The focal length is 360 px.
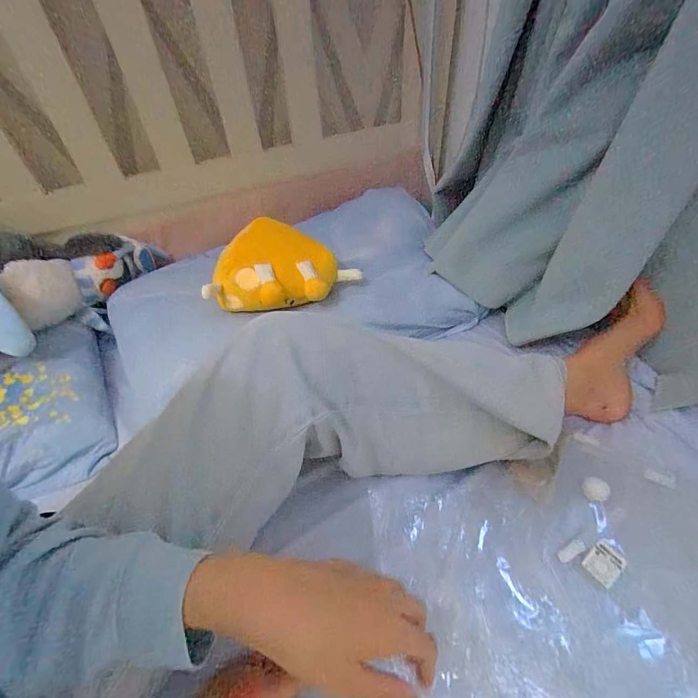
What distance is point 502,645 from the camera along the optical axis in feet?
1.152

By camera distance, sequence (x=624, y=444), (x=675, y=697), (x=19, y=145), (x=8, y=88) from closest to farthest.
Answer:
(x=675, y=697)
(x=624, y=444)
(x=8, y=88)
(x=19, y=145)

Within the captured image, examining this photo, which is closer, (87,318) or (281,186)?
(87,318)

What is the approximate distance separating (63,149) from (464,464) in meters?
0.849

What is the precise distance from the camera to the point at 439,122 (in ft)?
2.212

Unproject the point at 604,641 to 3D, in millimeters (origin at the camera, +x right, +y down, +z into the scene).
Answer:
(245, 281, 349)

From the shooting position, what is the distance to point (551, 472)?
0.455 meters

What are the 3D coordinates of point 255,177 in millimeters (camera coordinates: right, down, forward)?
(-186, -341, 721)

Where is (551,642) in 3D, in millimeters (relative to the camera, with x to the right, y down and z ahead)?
(195, 283, 351)

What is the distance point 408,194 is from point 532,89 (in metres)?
0.338

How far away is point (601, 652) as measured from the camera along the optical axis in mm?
344

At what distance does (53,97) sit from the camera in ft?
1.928

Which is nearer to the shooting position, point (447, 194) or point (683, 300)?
point (683, 300)

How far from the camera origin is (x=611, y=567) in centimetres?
38.5

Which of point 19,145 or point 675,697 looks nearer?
point 675,697

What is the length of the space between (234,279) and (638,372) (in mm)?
629

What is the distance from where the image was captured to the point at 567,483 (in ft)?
1.478

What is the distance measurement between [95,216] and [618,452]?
3.386 feet

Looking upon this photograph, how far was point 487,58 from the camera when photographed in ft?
1.825

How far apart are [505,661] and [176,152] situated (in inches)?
34.41

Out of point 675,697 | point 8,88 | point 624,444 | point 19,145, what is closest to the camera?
point 675,697

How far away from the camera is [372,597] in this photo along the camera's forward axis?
0.268 m

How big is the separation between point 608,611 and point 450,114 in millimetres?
756
